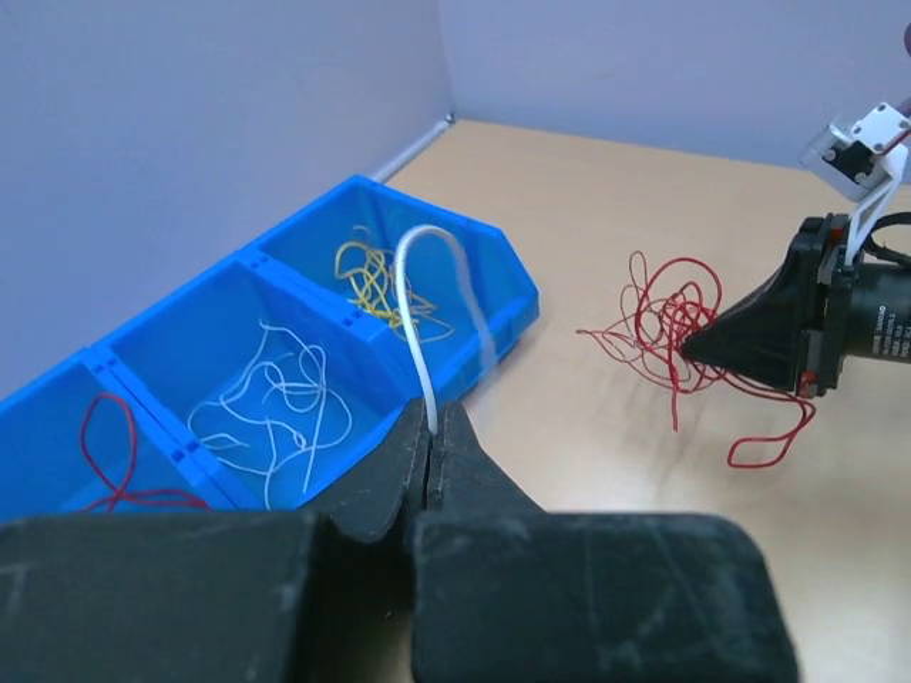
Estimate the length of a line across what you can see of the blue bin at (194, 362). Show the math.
Real span ≈ 14.7 cm
Edge pixels: (183, 444), (331, 309)
Apparent span = √((331 − 183)² + (444 − 309)²) = 200 px
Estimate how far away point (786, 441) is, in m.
0.434
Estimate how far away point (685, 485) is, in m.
0.423
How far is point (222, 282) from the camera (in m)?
0.516
